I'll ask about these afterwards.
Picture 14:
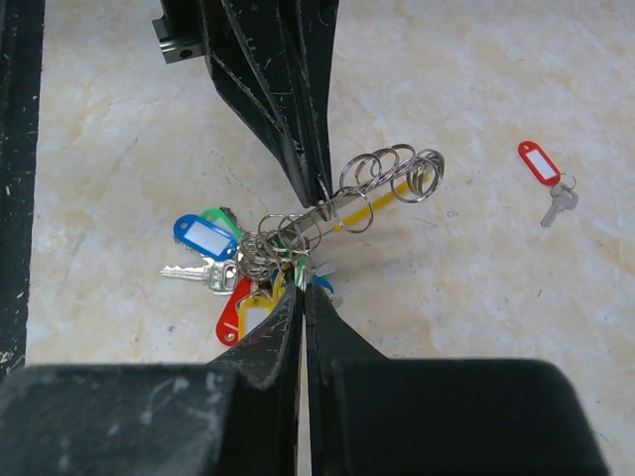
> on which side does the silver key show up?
right
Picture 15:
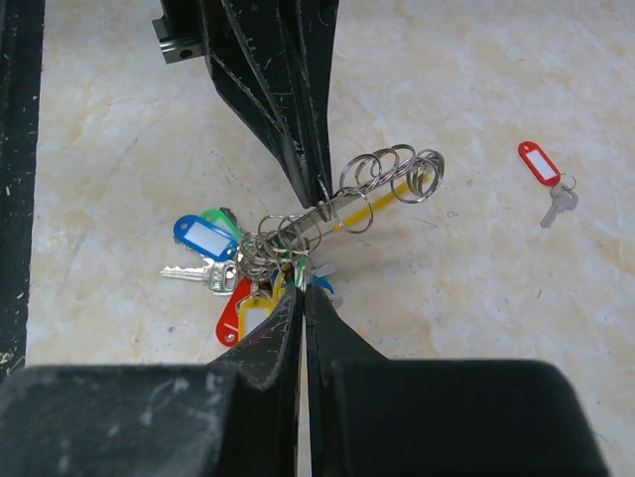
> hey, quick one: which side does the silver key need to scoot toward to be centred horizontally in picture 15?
left
